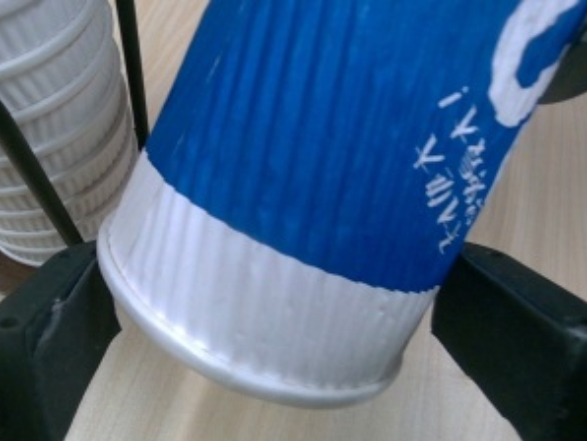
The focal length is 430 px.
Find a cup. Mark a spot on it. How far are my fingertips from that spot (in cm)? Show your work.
Where the fingertips would meet: pixel (269, 264), depth ≈ 11.4 cm
Cup: pixel (349, 105), depth ≈ 6.1 cm
Forward = object depth − fingertip depth = 6.1 − 11.4 = -5.3 cm
Right of the fingertips ≈ 0.7 cm
Down from the fingertips ≈ -2.6 cm
Total distance = √(forward² + right² + down²) = √((-5.3)² + 0.7² + (-2.6)²) = 5.9 cm
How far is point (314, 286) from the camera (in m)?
0.07
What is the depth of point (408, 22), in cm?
5.7
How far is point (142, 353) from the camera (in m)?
0.19
